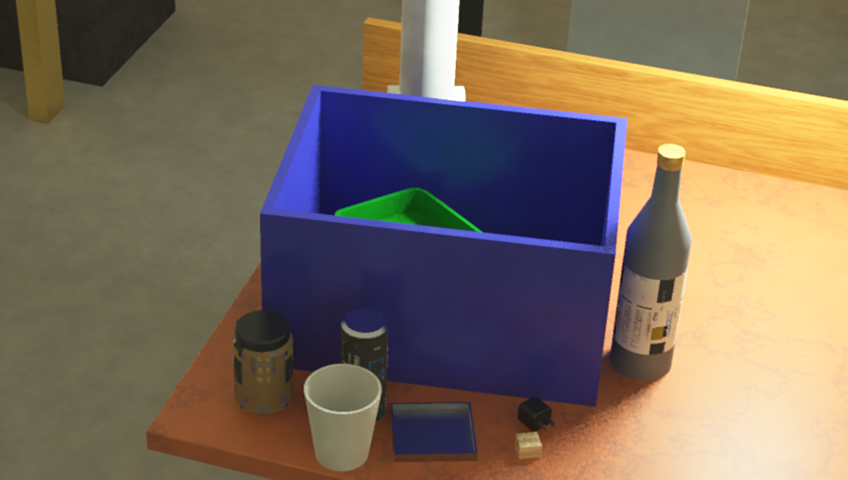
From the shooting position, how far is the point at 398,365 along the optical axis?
1.928 metres

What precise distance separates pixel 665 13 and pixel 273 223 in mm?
1872

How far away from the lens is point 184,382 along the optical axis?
192.6cm

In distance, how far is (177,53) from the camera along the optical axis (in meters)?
4.187

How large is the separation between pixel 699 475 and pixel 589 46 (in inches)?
75.25

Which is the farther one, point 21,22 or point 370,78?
point 21,22

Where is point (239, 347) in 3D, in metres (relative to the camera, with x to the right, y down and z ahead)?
(-0.208, 0.121, 1.839)

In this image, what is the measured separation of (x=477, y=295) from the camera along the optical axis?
1.854 metres

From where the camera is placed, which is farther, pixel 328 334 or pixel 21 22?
pixel 21 22

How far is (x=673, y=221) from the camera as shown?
1852 millimetres

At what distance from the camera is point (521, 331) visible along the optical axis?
6.146 feet

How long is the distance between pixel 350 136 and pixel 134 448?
108.9 cm

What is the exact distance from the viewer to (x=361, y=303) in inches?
74.17

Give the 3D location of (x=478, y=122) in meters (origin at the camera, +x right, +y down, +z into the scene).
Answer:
(0.069, -0.148, 2.059)

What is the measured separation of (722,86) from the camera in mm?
2303

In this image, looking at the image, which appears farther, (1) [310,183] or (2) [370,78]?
(2) [370,78]

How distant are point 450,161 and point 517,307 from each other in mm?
310
